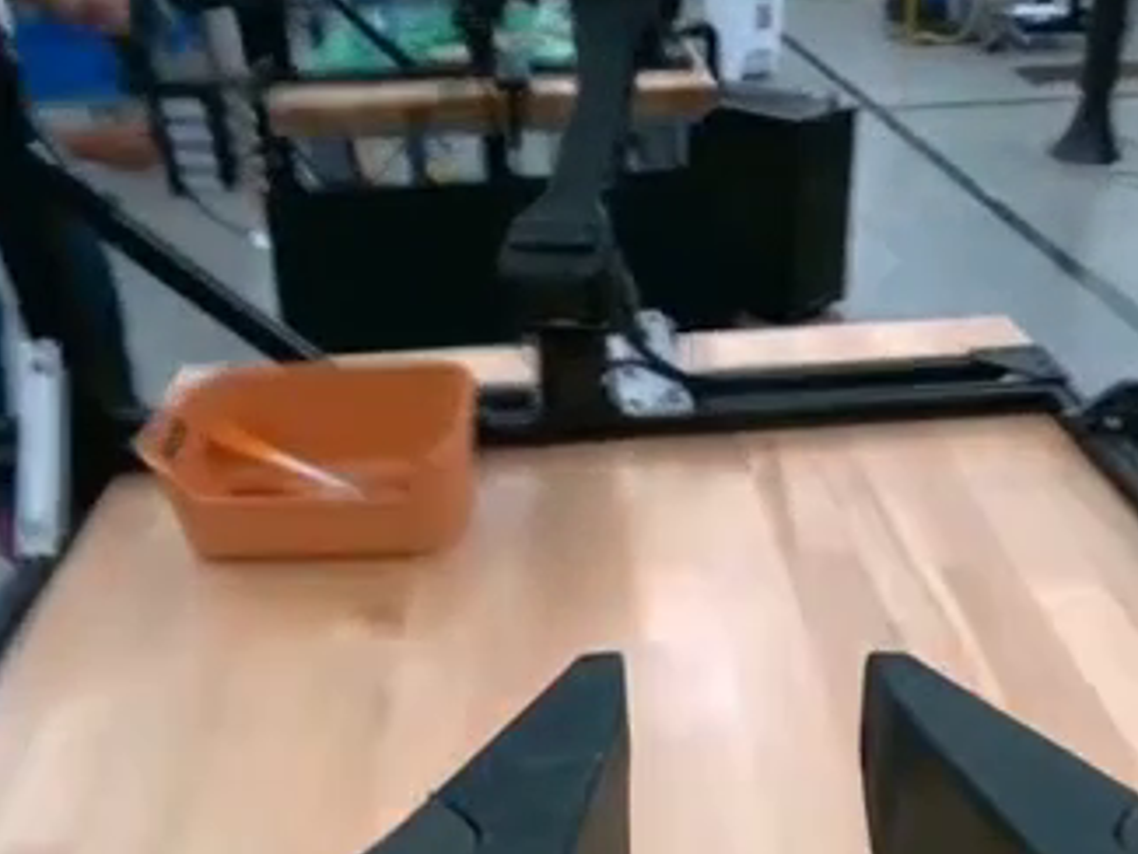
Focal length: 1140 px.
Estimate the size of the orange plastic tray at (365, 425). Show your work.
Physical size: about 20.9 cm
Opposite edges: (145, 462), (470, 462)
Apparent size = 470 - 145 = 325 px
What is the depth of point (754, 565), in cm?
72.1
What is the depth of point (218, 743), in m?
0.598
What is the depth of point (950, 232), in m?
3.937
